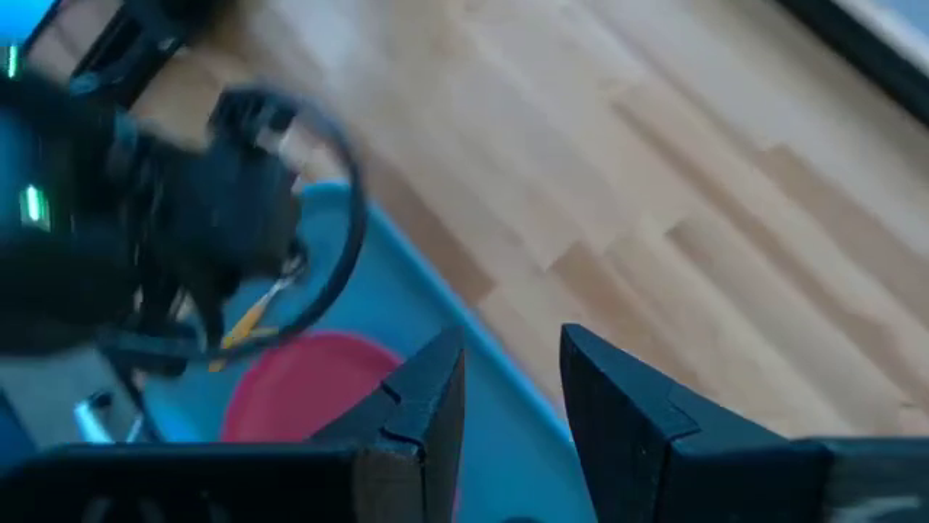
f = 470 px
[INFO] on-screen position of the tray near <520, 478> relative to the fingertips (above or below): below
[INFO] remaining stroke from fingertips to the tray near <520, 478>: 0.234 meters
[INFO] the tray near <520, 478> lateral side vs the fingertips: right
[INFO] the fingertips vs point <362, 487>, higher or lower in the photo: higher
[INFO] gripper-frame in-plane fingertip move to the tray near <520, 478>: right 0.031 meters, down 0.277 meters
